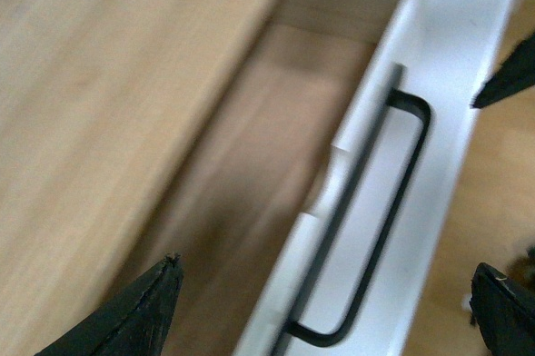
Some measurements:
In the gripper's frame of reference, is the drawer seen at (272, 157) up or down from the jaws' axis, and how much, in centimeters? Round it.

down: 6 centimeters

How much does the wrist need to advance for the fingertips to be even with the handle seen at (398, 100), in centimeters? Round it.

16 centimeters

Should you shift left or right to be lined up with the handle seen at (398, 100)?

right

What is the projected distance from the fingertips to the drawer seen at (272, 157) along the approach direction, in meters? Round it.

0.19 meters

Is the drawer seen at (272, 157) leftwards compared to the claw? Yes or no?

yes

